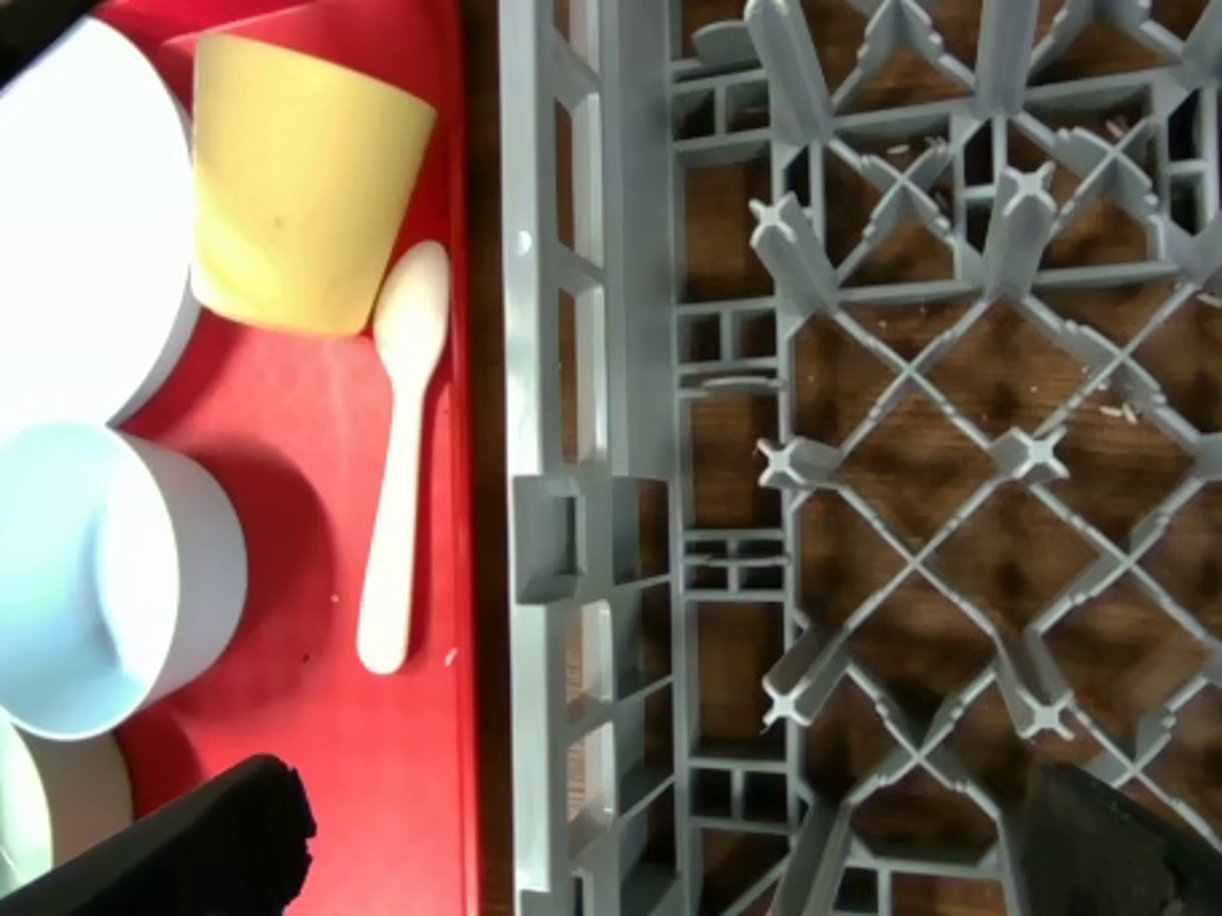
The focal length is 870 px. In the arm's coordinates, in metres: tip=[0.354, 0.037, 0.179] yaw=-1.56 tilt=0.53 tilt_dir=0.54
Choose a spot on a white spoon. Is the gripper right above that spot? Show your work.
White spoon: pixel (412, 312)
Where the gripper would land: (830, 608)
Gap right in the image: about -0.149 m
Gap up in the image: about 0.102 m
Image right, in the arm's axes = (cos(yaw), sin(yaw)) = (cos(-1.56), sin(-1.56)) = (0.011, -1.000)
Image up, in the arm's axes = (-sin(yaw), cos(yaw)) = (1.000, 0.011)
Move = gap right * image right + gap up * image up = -0.149 * (0.011, -1.000) + 0.102 * (1.000, 0.011) = (0.100, 0.150) m
Goal = tip + move = (0.354, 0.037) + (0.100, 0.150) = (0.454, 0.187) m
Length of the move = sqrt(0.100^2 + 0.150^2) = 0.180 m
Lined up (within 0.02 m)? 0.180 >= 0.02, so no
